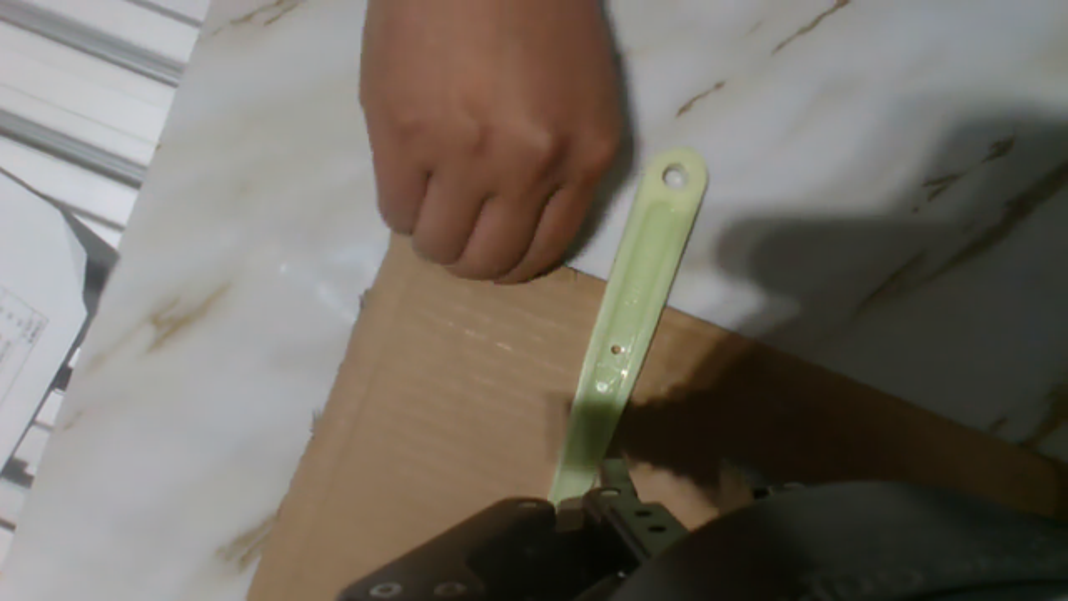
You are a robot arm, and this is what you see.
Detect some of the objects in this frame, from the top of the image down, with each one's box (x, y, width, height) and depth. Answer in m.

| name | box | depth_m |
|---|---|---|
| white paper | [0, 177, 87, 285] | 0.315 |
| brown cardboard | [249, 240, 814, 361] | 0.304 |

